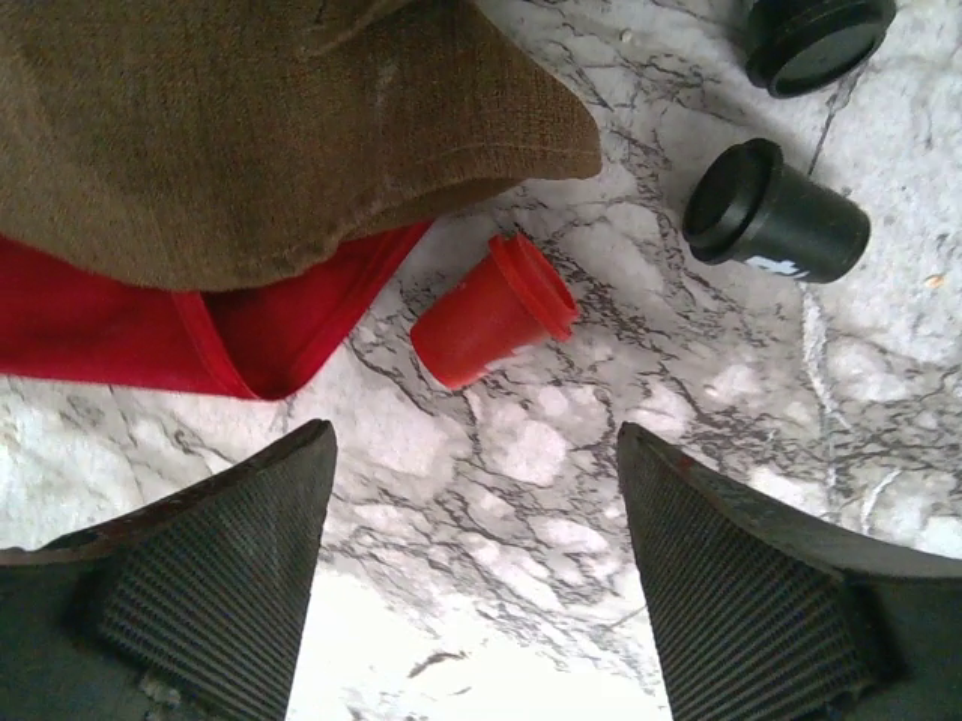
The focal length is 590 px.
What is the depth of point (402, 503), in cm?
19.9
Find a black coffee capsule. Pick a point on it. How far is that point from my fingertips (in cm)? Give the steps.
Where the fingertips would meet: pixel (455, 433), depth ≈ 15.0 cm
Black coffee capsule: pixel (756, 211), depth ≈ 15.0 cm
Forward = object depth - fingertip depth = 15.0 - 15.0 = 0.0 cm
Right of the fingertips ≈ 7.7 cm
Down from the fingertips ≈ -5.7 cm
Distance = √(forward² + right² + down²) = √(0.0² + 7.7² + (-5.7)²) = 9.6 cm
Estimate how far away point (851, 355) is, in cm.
18.7
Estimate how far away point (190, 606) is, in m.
0.077
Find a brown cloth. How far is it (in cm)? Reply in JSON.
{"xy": [196, 146], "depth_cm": 16.1}
